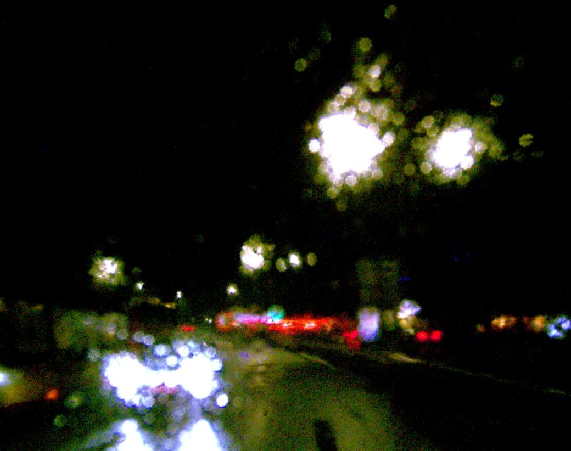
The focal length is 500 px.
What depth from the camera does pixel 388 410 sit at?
9737 mm

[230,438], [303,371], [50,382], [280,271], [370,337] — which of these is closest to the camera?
[230,438]

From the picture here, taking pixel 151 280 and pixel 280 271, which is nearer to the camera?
pixel 280 271

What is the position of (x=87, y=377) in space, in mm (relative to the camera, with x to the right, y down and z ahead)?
(-4593, 3468, 11228)

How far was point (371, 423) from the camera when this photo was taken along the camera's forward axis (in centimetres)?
852

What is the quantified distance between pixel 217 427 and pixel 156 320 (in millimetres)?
2798

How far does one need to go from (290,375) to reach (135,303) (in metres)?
6.20

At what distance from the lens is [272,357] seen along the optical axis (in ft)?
104

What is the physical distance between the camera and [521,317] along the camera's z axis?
49499 mm

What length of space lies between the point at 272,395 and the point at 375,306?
15.0 meters

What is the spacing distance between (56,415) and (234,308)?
218 ft

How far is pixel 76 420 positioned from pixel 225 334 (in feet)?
221

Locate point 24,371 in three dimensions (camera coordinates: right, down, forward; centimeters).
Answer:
(-460, 255, 863)

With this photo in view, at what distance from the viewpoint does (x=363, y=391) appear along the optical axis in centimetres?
1310

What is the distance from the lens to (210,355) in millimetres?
10006

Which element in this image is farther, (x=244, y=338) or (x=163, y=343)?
(x=244, y=338)

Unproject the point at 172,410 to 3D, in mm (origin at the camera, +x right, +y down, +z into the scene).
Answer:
(-2301, 3689, 9649)

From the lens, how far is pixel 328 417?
9073mm

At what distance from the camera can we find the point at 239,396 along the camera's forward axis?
40.8 feet

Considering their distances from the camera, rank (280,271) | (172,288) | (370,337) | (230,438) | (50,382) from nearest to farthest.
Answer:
(230,438)
(50,382)
(370,337)
(172,288)
(280,271)

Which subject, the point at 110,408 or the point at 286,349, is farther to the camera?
the point at 286,349

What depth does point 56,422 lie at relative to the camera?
9817 millimetres

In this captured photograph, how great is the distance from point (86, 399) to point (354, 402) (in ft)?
20.3
